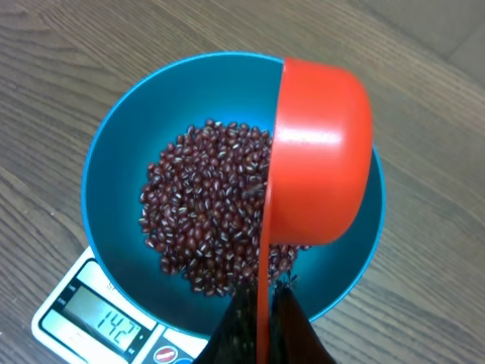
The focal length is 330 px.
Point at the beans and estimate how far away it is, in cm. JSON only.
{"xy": [204, 211], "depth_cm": 21.7}
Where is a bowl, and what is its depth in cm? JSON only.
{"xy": [103, 152], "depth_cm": 18.1}
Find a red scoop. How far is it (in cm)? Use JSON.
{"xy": [320, 152], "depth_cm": 9.9}
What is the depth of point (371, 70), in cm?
35.0
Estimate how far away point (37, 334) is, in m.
0.218
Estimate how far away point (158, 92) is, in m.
0.202
